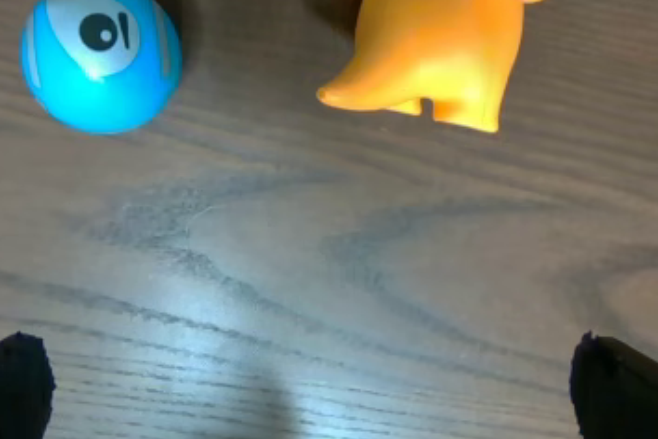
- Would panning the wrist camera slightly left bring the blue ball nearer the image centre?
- Yes
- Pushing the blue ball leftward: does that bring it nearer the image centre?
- No
